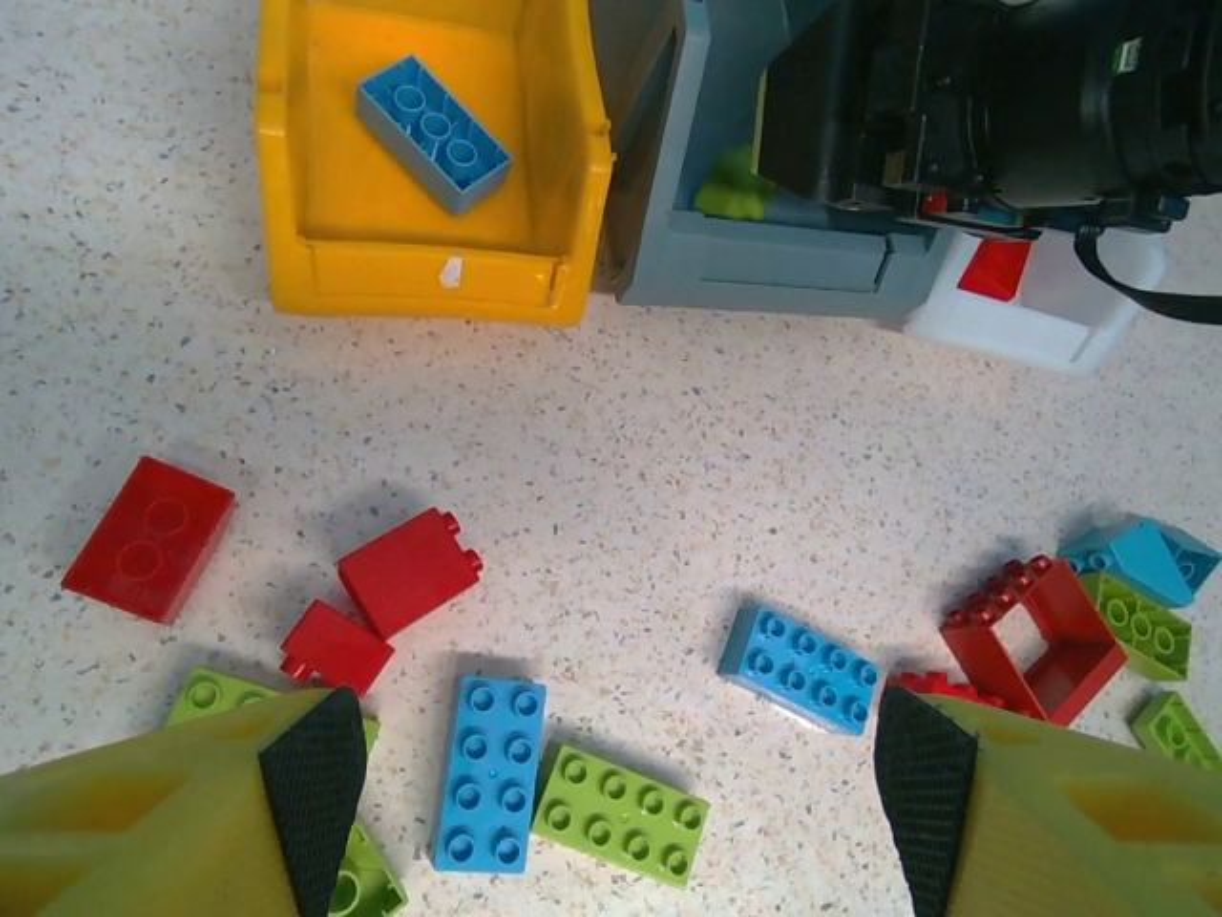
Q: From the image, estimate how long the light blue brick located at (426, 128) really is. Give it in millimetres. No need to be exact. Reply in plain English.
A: Maybe 68 mm.
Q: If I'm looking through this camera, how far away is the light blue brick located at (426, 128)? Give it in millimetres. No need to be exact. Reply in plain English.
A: Looks like 320 mm.
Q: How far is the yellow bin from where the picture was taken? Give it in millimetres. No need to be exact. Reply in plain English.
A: 330 mm or so.
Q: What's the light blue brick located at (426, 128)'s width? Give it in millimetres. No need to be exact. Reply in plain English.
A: I'd put it at 37 mm.
